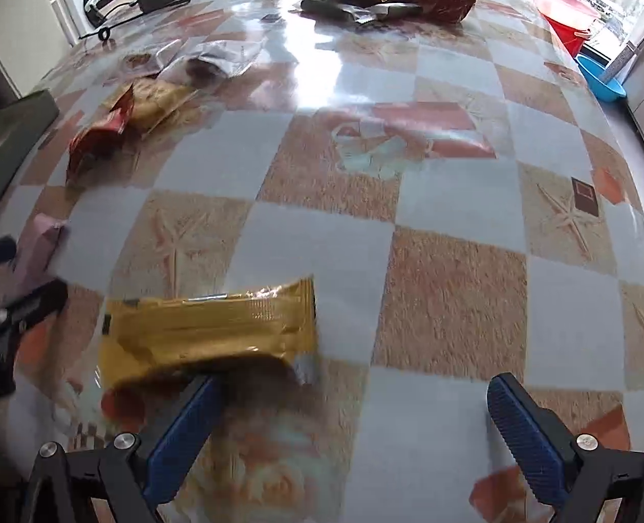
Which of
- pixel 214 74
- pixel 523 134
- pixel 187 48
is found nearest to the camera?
pixel 523 134

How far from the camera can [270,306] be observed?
0.107 m

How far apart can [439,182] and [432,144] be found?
0.090 feet

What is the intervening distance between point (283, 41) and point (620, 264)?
292 mm

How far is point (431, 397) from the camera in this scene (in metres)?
0.106

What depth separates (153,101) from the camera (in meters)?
0.171

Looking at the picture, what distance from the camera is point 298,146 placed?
161 mm

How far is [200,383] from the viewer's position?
9.7cm

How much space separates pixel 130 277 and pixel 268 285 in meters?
0.073

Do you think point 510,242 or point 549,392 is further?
point 510,242

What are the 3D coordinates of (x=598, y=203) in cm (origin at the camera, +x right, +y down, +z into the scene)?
(17.0, -4.1, 13.8)

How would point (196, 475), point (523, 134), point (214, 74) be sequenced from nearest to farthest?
1. point (196, 475)
2. point (523, 134)
3. point (214, 74)

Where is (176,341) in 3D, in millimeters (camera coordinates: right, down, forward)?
(-53, 27, 102)

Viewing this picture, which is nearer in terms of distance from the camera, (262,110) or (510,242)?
(510,242)

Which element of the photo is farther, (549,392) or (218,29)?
(218,29)

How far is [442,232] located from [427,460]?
0.320ft

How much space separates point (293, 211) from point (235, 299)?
0.054 meters

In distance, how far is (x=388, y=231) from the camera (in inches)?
5.41

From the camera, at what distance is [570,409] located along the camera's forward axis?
94 mm

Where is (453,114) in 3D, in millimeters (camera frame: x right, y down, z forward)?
(79, -93, 169)

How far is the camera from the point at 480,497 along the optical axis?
0.274 feet

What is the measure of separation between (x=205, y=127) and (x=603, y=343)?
0.252m

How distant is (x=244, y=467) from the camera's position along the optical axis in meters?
0.096
